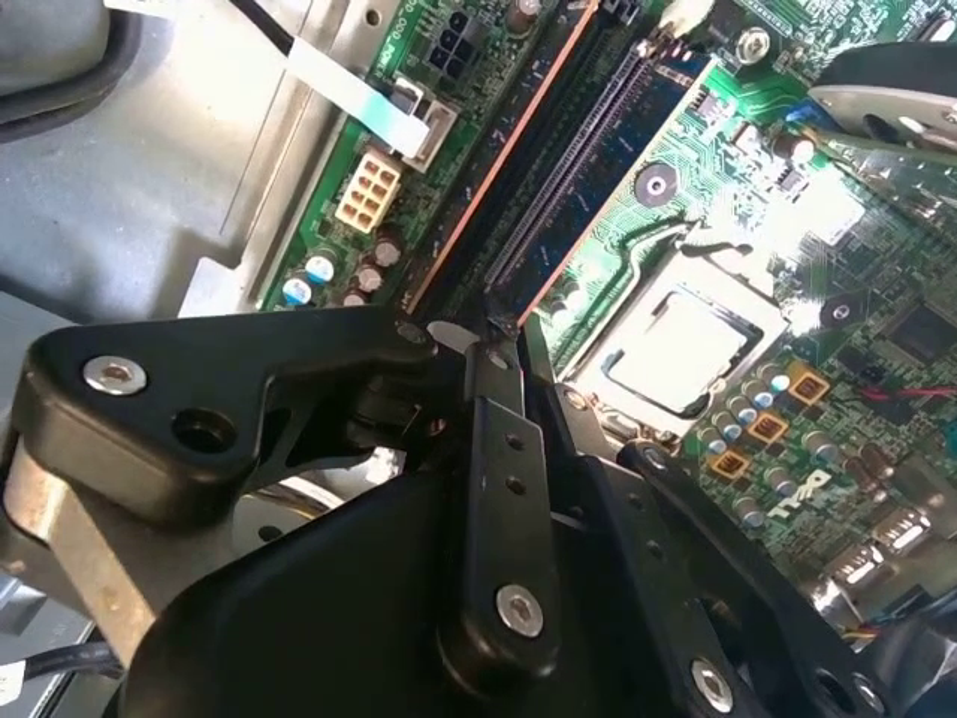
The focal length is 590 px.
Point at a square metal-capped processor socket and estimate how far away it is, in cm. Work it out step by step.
Pixel: (696, 328)
Edge pixels: (620, 411), (739, 278)
Apparent span = √((739 − 620)² + (411 − 278)²) = 178 px
Physical span ≈ 5.5 cm
Depth = focal length × physical span / apparent span = 590 × 5.5 / 178 = 18.2 cm
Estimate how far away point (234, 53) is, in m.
0.16
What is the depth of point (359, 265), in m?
0.16
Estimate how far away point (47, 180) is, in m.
0.17
